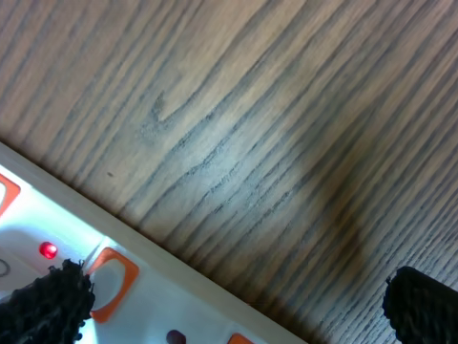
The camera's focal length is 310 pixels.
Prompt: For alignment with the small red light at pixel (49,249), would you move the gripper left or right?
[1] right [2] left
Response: [2]

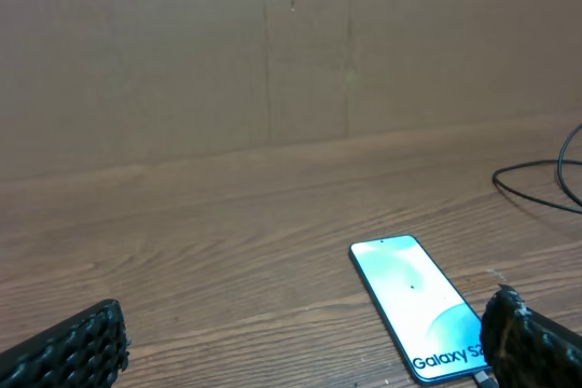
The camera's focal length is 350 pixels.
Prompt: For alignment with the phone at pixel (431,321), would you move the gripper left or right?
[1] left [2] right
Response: [2]

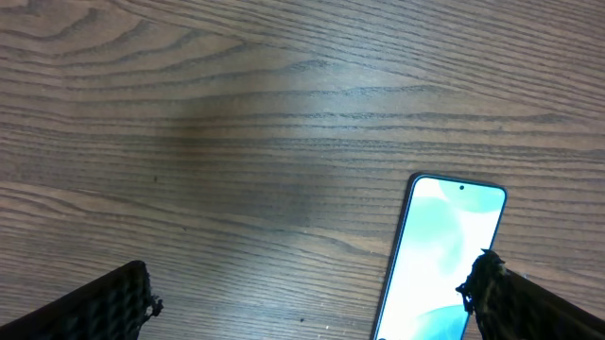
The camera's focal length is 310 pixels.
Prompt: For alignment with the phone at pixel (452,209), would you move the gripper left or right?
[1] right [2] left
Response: [1]

